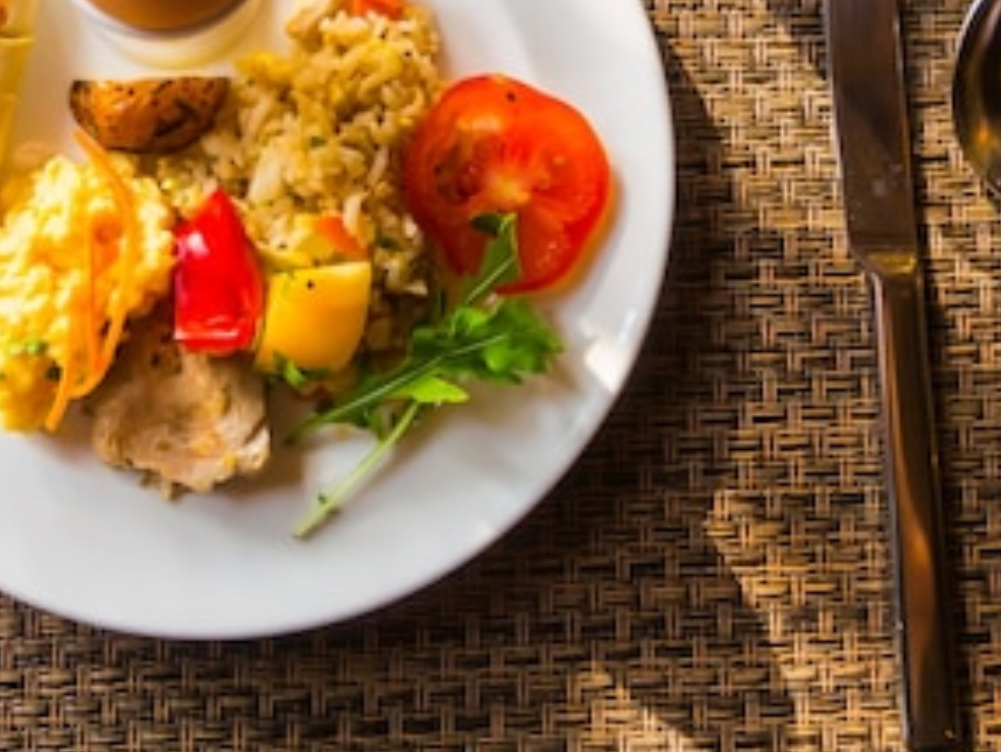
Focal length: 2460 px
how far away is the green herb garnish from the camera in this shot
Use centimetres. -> approximately 61 cm
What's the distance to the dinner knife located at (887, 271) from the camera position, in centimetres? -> approximately 66 cm
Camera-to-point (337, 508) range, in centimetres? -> approximately 63 cm
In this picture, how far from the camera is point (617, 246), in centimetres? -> approximately 63 cm
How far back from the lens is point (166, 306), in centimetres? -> approximately 63 cm
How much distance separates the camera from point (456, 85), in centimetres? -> approximately 64 cm
